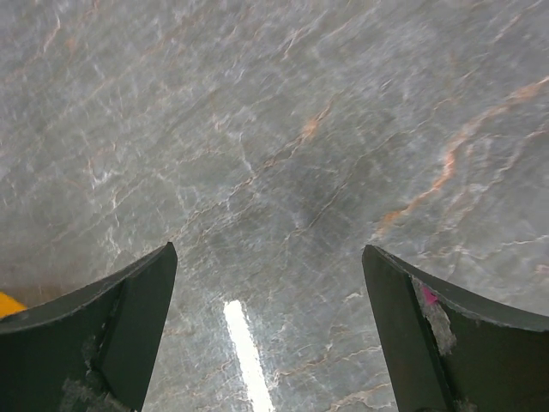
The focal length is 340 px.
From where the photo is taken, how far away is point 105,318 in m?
0.087

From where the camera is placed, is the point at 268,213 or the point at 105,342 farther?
the point at 268,213

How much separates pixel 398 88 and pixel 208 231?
7.83 inches

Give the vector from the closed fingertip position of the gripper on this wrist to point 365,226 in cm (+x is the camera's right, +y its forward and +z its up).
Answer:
(7.5, 11.5, 0.5)

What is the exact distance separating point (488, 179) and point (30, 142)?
1.428 feet

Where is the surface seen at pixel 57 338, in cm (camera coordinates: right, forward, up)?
(-4.4, 6.8, -2.7)

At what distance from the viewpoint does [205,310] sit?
0.932 feet

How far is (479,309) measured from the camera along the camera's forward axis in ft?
0.256

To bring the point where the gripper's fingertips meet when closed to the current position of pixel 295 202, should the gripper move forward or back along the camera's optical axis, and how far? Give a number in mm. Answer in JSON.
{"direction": "forward", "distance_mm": 131}

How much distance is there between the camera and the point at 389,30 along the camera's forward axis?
0.925 ft

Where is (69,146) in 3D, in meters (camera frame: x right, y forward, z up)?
(-0.209, 0.341, 0.062)

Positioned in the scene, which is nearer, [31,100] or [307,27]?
[307,27]

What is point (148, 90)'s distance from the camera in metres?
0.328

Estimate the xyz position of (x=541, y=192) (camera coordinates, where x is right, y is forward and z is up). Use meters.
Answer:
(0.194, 0.240, 0.010)

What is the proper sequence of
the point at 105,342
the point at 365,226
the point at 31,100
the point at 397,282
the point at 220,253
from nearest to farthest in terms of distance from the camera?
the point at 105,342, the point at 397,282, the point at 365,226, the point at 220,253, the point at 31,100

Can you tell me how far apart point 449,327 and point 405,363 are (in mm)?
33

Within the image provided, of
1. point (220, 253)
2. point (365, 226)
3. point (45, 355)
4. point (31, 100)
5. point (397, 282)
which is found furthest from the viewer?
point (31, 100)

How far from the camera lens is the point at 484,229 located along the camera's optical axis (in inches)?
9.63

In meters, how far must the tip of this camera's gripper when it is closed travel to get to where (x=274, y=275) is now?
0.131

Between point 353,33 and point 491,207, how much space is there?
18.1cm

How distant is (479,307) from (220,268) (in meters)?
0.229

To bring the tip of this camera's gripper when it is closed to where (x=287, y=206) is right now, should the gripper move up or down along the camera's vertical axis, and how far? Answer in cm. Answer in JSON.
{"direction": "up", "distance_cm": 2.1}

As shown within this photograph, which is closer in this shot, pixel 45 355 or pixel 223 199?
pixel 45 355

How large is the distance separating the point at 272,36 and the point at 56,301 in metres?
0.289

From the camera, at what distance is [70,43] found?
36.0 cm

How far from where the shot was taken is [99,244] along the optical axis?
0.317m

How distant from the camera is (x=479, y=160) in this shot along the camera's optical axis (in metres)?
0.252
